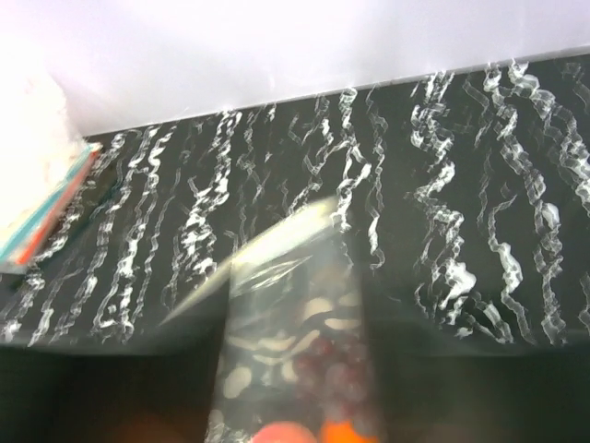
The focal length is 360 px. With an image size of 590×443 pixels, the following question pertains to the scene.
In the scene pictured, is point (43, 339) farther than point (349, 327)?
Yes

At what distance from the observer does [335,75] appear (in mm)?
594

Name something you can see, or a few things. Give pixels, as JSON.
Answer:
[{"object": "zipper", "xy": [267, 245]}, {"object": "bag", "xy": [295, 305]}]

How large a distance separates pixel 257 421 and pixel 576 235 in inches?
15.15

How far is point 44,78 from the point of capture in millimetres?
584

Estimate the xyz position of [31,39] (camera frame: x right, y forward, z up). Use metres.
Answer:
(-0.422, 0.565, 0.294)

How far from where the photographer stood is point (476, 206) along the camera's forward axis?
0.43m

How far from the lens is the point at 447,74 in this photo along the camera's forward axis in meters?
0.57

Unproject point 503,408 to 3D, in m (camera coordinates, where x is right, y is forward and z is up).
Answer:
(0.029, 0.051, -0.026)

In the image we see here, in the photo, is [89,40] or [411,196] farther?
[89,40]

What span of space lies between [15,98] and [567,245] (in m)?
0.82

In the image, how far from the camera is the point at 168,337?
77 mm

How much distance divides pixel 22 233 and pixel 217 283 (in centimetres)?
61.5

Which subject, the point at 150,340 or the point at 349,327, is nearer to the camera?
the point at 150,340

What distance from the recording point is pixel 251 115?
638mm

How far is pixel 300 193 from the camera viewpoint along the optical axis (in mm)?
512

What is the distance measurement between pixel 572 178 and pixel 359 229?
253 mm

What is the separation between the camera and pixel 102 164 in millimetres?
675
